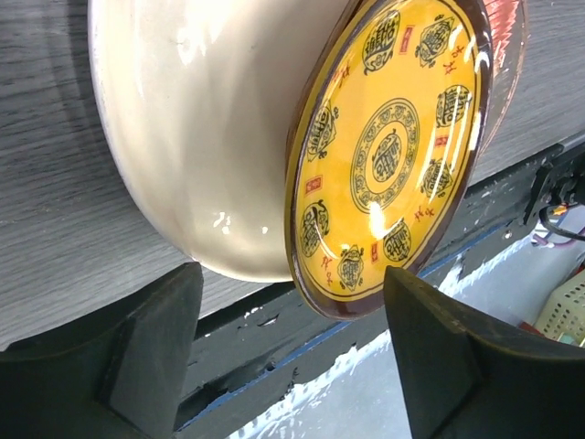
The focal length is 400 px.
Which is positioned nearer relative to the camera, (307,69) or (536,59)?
(307,69)

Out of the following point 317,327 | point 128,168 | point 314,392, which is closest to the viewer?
point 128,168

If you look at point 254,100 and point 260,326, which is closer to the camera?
point 254,100

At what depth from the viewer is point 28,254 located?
0.432ft

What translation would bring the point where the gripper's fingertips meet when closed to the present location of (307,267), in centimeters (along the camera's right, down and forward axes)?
(0.8, 0.2, 2.0)

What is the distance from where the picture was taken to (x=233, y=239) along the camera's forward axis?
172mm

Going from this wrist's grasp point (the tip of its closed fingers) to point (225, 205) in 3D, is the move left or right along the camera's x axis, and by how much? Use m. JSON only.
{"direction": "left", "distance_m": 0.026}

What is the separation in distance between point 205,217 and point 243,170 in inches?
0.98

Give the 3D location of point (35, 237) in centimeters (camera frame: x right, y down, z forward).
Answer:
(-8.5, 0.6, 13.0)

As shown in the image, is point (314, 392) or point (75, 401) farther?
point (314, 392)

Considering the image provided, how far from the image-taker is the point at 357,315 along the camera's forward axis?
203 mm

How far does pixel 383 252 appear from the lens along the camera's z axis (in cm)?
21.4

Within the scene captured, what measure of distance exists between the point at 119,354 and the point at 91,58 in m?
0.075

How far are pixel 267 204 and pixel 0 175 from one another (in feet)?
0.320

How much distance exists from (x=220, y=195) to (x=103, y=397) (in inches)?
3.73

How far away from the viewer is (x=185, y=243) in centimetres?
15.0

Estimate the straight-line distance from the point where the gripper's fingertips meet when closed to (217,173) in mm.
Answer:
46

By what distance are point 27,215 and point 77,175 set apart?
1.9cm

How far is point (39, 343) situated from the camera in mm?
73

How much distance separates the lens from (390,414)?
0.463 metres

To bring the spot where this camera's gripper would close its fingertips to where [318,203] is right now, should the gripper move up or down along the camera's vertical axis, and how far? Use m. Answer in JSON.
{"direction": "up", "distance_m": 0.025}

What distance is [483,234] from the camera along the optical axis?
0.367 meters

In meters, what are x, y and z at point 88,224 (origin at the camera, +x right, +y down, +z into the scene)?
(-0.072, 0.002, 0.139)

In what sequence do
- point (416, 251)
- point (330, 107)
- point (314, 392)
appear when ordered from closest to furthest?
point (330, 107)
point (416, 251)
point (314, 392)

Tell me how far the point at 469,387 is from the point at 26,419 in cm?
7.4

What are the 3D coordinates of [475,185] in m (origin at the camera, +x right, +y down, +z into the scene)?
(0.150, -0.028, 0.319)

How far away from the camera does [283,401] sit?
0.288m
